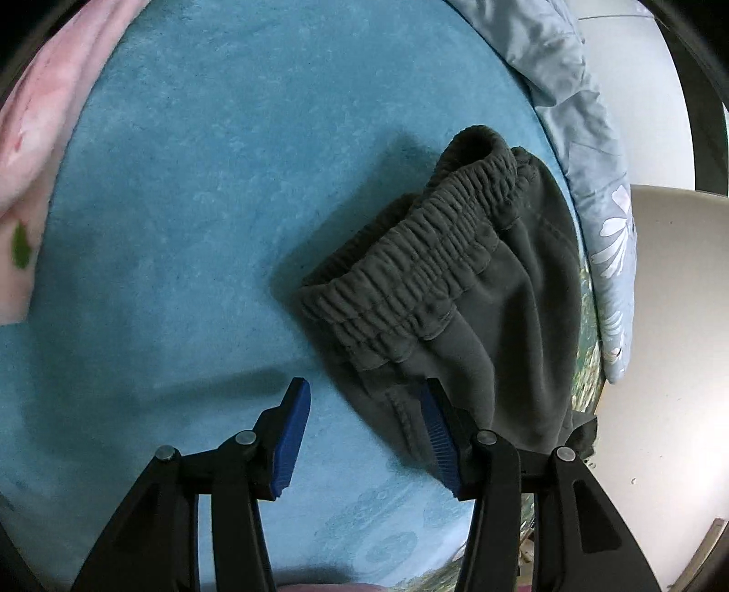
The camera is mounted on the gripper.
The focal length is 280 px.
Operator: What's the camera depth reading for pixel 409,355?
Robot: Close to 119 mm.
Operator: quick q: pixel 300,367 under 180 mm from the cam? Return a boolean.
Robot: true
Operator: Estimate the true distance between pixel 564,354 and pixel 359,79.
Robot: The distance is about 223 mm.
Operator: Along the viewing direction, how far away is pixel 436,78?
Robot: Depth: 147 mm.
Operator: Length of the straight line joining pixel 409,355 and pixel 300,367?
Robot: That's roughly 52 mm.
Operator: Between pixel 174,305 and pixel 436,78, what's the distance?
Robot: Around 222 mm, point to point.
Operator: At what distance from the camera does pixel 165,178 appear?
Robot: Roughly 83 mm.
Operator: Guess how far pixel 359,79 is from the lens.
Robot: 119 mm from the camera.
